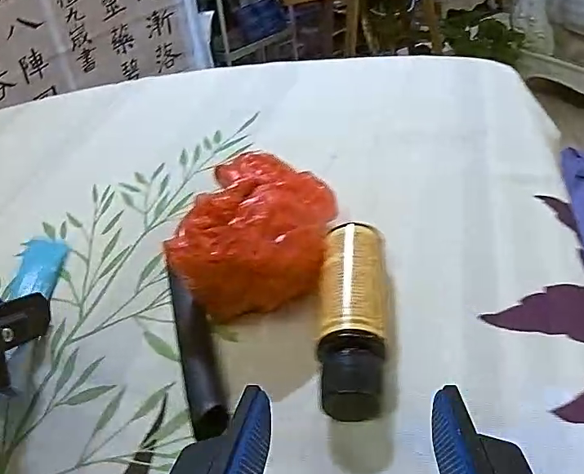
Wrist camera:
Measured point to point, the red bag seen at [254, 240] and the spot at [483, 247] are four inches apart.
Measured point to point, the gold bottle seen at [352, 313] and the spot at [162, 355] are three inches apart.
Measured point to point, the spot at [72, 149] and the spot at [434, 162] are ten inches apart.
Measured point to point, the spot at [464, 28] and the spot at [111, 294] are sixty-one inches apart.
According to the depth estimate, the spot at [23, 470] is six inches from the camera.
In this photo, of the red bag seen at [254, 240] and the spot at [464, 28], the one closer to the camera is the red bag seen at [254, 240].
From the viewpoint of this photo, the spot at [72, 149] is fourteen inches away.
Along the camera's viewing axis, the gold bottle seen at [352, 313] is six inches out.
